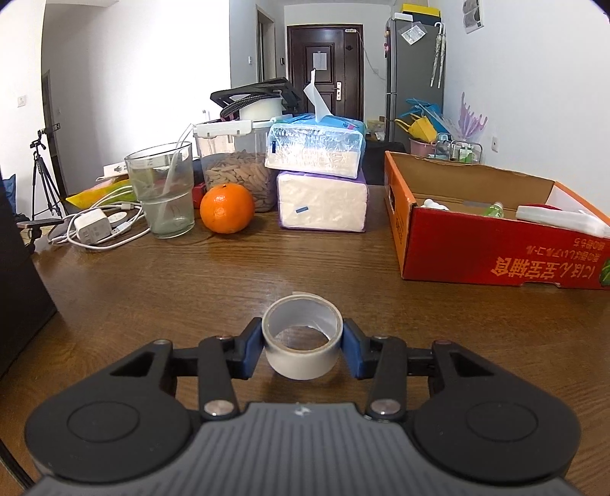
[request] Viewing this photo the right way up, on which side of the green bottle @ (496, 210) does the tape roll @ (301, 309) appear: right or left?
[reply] left
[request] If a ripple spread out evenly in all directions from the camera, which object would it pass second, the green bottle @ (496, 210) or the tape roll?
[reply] the green bottle
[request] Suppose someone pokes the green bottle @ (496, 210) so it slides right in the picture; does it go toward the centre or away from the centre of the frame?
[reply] away from the centre
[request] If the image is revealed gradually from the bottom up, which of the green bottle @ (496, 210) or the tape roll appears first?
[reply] the tape roll
